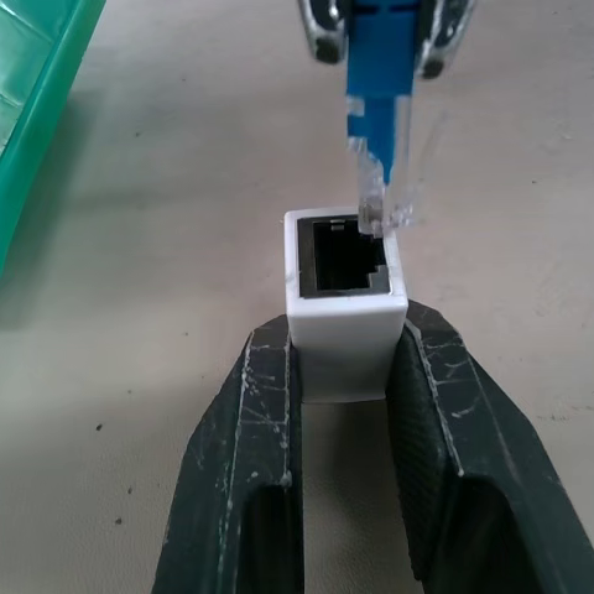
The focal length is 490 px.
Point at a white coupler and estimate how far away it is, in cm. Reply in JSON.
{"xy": [340, 305], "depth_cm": 7.5}
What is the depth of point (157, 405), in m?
0.10
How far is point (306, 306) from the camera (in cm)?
7.4
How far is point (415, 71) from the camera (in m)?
0.07
